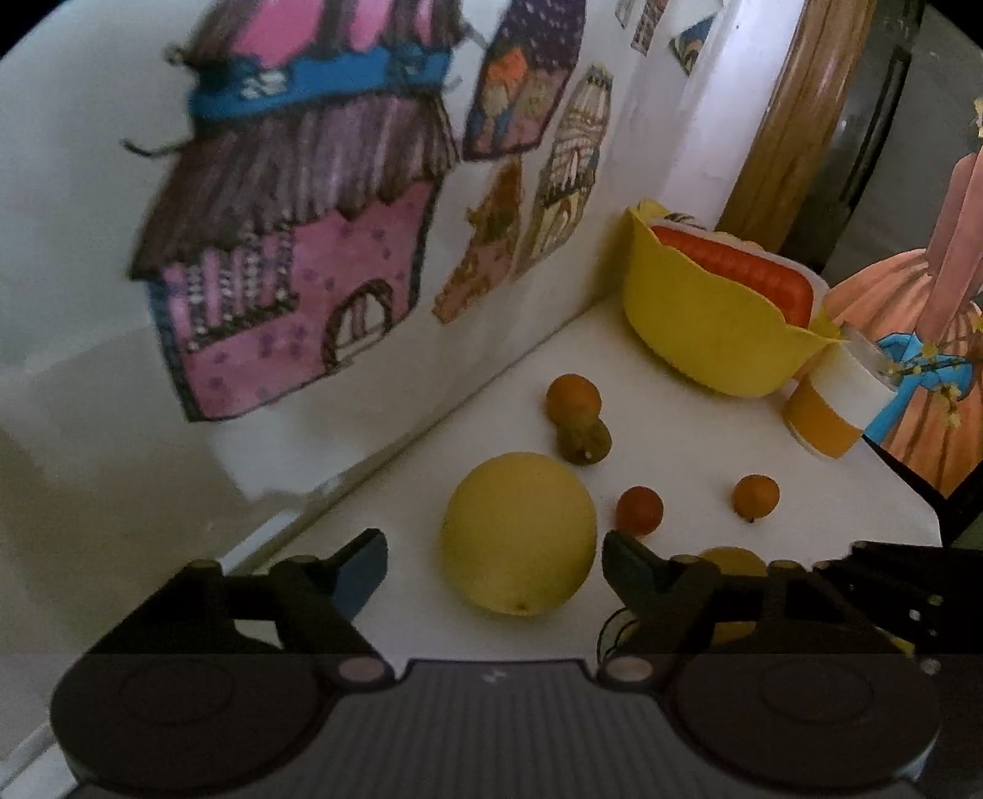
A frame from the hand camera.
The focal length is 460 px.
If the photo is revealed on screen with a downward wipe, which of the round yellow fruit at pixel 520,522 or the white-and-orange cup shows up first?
the white-and-orange cup
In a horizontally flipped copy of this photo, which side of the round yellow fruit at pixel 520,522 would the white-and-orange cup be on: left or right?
left
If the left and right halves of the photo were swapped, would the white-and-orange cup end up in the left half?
yes
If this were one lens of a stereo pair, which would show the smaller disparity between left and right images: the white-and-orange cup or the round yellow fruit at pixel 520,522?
the white-and-orange cup
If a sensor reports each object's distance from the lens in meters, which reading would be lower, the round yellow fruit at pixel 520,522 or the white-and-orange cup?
the round yellow fruit
